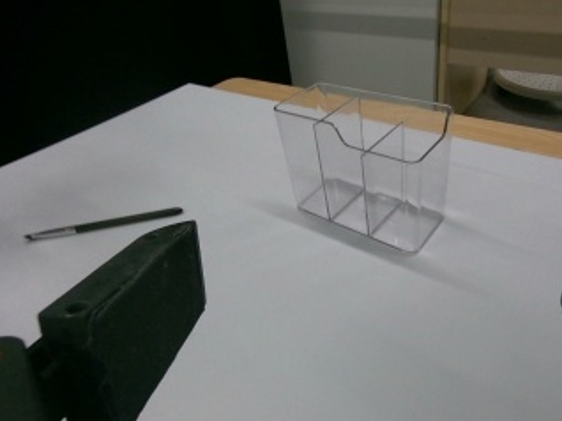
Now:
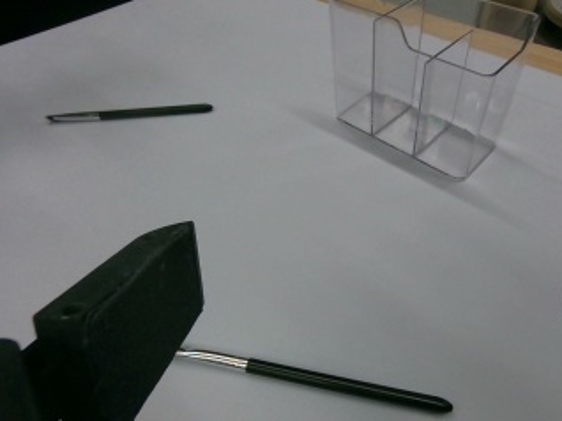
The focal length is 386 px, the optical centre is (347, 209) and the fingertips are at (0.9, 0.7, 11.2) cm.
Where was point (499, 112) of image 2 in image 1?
[437, 188]
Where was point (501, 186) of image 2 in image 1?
[452, 255]
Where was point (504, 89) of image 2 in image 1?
[435, 170]
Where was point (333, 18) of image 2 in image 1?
[280, 125]
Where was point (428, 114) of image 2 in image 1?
[380, 194]
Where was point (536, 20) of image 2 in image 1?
[451, 110]
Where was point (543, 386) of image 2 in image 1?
out of view
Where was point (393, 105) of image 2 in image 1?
[344, 191]
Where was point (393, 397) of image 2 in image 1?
out of view
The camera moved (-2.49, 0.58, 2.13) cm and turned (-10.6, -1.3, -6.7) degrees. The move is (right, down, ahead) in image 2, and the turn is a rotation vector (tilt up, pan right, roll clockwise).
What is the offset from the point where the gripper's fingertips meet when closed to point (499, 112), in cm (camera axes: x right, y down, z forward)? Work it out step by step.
Match in image 1: (437, 188)
Lens distortion: small
Corrected for the turn = (437, 188) rotated by (10.6, 1.3, 6.7) degrees = (455, 126)
Parallax in x = 455 - 499 = -44 px
Pixels from centre = 455 - 347 = 108 px
Depth = (focal length * move right - pixels from centre * move ahead) / parallax = (386 * (-2.49) - 108 * 2.13) / (-44) = (-961.14 - 230.04) / (-44) = -1191.18 / (-44) = 27.1 cm
Right of the camera = (x - centre x) * depth / focal length = (499 - 347) * 27.1 / 386 = 10.7 cm
Down from the camera = (y - centre y) * depth / focal length = (112 - 209) * 27.1 / 386 = -6.8 cm
From the fingertips = (right, down, depth) - fingertips = (10.7, -6.8, 27.1) - (0.9, 0.7, 11.2) = (9.8, -7.5, 15.9) cm
Between the fingers? no
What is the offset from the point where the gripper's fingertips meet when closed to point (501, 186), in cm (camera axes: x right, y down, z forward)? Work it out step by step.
Match in image 1: (452, 255)
Lens distortion: small
Corrected for the turn = (452, 255) rotated by (10.6, 1.3, 6.7) degrees = (459, 196)
Parallax in x = 459 - 501 = -42 px
Pixels from centre = 459 - 347 = 112 px
Depth = (focal length * move right - pixels from centre * move ahead) / parallax = (386 * (-2.49) - 112 * 2.13) / (-42) = (-961.14 - 238.56) / (-42) = -1199.7 / (-42) = 28.6 cm
Right of the camera = (x - centre x) * depth / focal length = (501 - 347) * 28.6 / 386 = 11.4 cm
Down from the camera = (y - centre y) * depth / focal length = (186 - 209) * 28.6 / 386 = -1.7 cm
From the fingertips = (right, down, depth) - fingertips = (11.4, -1.7, 28.6) - (0.9, 0.7, 11.2) = (10.5, -2.4, 17.4) cm
Between the fingers? no
